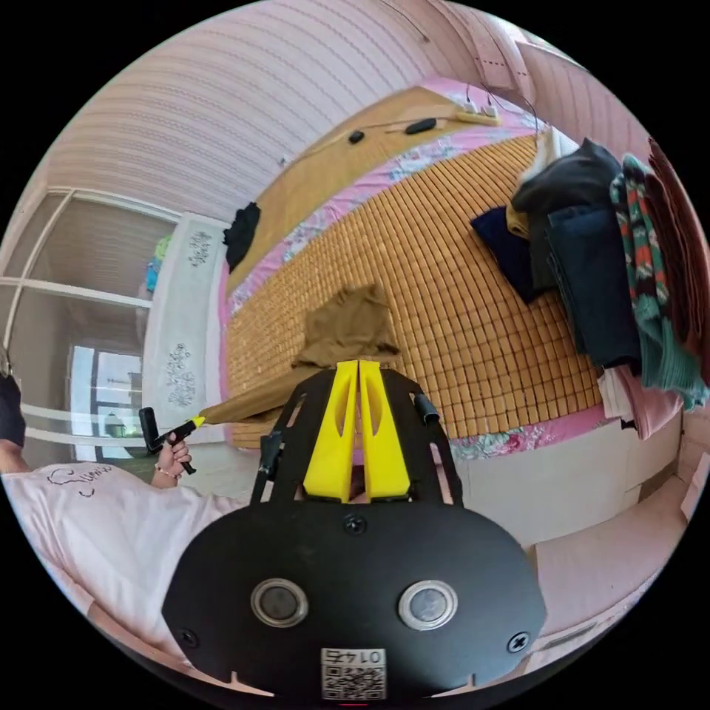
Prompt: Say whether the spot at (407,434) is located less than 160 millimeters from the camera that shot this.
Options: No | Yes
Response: Yes

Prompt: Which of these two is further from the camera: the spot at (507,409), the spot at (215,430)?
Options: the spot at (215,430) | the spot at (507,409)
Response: the spot at (215,430)

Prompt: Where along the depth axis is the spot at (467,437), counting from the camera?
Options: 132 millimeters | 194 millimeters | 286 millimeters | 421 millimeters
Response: 421 millimeters

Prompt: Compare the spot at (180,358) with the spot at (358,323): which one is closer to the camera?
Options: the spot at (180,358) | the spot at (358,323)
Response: the spot at (358,323)

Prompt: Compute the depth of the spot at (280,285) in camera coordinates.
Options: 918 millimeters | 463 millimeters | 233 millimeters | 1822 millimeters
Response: 918 millimeters

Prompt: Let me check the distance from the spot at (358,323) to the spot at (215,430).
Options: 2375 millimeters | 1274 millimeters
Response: 1274 millimeters

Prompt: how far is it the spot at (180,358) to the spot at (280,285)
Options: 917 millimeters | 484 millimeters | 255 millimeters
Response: 917 millimeters

